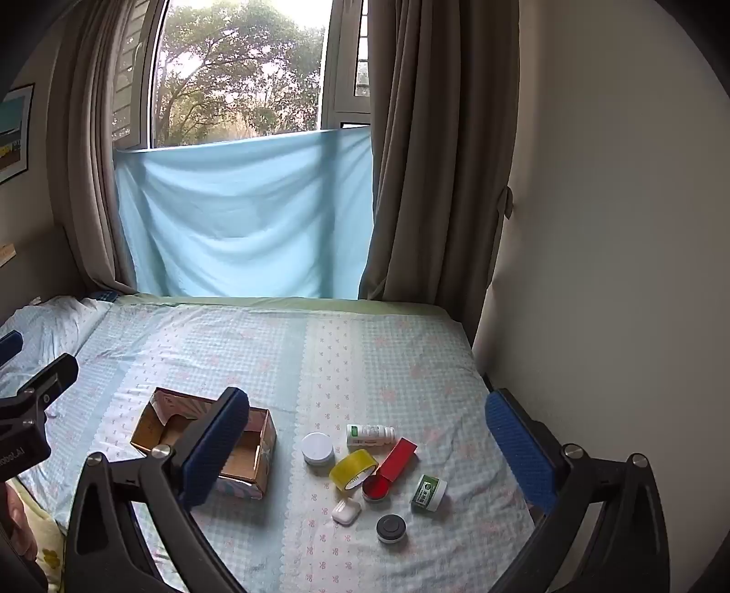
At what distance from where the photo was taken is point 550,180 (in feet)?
1.99

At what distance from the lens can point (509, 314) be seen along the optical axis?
34.43 inches

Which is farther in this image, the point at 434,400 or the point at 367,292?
the point at 367,292

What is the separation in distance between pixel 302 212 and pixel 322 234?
12.7 centimetres

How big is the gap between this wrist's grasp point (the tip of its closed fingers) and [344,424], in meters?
0.56

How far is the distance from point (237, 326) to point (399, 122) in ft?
2.76

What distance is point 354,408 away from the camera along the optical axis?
67.3cm

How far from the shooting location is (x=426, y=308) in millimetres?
1044

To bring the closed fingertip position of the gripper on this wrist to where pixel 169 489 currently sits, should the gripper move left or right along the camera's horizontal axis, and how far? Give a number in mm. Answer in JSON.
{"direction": "left", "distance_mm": 53}

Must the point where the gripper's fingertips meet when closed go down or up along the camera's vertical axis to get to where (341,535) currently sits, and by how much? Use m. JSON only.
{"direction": "down", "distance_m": 0.390}

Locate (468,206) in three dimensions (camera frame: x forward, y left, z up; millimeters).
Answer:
(882, -363, 367)

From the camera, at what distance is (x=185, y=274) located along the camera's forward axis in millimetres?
1186

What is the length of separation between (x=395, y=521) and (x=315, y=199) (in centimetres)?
107.6

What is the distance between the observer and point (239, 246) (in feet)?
3.67

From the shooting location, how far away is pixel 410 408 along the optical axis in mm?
672

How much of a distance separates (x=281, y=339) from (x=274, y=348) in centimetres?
4.7

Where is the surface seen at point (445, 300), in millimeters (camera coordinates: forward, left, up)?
(1113, -328, 46)

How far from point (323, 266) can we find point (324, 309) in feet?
0.99

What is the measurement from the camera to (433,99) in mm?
648

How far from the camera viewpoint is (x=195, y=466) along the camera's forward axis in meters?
0.07

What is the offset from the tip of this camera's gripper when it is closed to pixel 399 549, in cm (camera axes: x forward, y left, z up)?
(25.0, -6.4, -40.7)

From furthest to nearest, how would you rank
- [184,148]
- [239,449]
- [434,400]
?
[184,148] → [434,400] → [239,449]

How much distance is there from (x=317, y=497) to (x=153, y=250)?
135.8cm

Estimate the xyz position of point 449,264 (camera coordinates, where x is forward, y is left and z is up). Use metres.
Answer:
(1.023, -0.321, 0.182)

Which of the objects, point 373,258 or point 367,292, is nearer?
point 373,258

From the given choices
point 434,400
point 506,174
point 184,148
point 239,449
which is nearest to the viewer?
point 239,449

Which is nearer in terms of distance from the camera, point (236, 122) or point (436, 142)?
point (436, 142)
